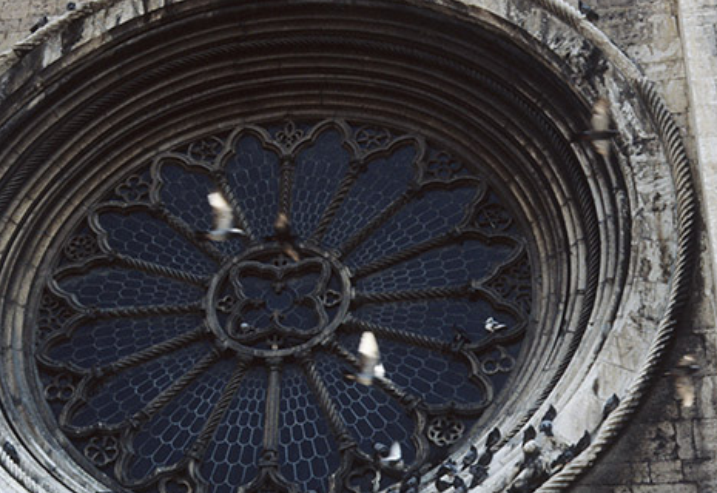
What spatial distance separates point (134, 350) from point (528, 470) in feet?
13.2

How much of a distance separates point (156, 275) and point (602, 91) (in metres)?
3.96

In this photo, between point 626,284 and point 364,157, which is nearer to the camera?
point 626,284

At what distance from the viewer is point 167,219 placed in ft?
48.9

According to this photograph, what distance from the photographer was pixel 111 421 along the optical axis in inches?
545

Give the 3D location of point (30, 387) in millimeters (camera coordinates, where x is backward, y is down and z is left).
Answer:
(-14046, 1106, 2575)

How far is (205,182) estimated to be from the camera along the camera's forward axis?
15.2m

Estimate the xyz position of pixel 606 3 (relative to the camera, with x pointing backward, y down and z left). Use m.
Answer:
(-14.02, -1.87, -1.91)

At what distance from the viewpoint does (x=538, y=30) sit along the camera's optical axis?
1376 cm

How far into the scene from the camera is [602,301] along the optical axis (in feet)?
41.3

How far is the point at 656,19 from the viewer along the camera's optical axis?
13825 mm

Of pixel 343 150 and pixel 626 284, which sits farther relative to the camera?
pixel 343 150

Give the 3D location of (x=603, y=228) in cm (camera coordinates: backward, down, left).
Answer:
(-1294, -13, -175)

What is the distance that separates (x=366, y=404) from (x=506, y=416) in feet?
4.25

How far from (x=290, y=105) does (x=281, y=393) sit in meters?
2.84

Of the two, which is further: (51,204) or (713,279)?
(51,204)

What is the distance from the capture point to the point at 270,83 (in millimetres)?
15328

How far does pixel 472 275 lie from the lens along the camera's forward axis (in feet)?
46.7

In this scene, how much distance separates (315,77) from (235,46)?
2.37ft

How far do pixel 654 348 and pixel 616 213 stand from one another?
1386 mm

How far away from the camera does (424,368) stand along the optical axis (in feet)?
45.1
